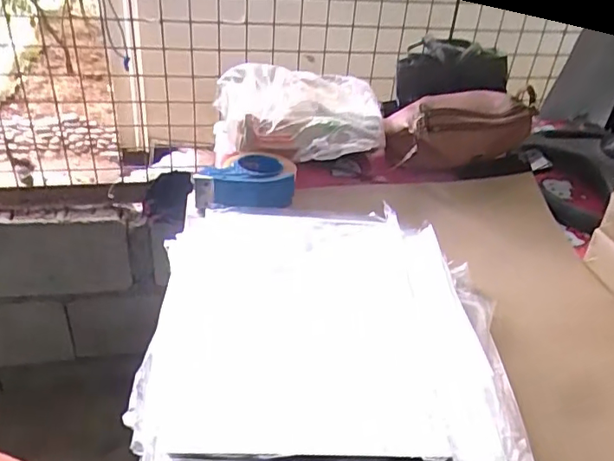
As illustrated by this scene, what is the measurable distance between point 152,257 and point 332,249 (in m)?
0.646

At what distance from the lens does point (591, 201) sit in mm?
1010

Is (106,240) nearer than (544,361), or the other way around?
(544,361)

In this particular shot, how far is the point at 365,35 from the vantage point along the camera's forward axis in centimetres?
114.1

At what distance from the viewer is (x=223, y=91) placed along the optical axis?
1.103 metres

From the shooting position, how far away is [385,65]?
3.920 feet

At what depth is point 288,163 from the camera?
0.908 metres

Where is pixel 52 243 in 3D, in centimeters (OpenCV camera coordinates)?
(-55.4, 2.9, 118.2)

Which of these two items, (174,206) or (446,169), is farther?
(174,206)

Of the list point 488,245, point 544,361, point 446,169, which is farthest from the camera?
point 446,169

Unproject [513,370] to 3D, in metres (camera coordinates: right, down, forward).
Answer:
(0.252, 0.171, 0.663)

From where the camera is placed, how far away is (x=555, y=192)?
3.294 feet

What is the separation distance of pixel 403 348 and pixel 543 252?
339 mm

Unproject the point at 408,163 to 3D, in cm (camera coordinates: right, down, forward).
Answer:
(18.7, -12.4, 100.2)

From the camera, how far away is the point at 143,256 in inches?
49.09

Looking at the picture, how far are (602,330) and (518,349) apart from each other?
0.125 m

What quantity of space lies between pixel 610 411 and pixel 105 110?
263.1 cm

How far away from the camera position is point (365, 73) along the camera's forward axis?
118.6 cm

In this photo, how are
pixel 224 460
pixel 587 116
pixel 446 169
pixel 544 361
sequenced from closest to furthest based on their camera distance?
pixel 224 460, pixel 544 361, pixel 446 169, pixel 587 116

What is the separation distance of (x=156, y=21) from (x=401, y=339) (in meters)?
0.814

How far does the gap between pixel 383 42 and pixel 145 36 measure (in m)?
0.494

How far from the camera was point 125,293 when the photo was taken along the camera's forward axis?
1.299 m

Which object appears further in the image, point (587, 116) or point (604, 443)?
point (587, 116)
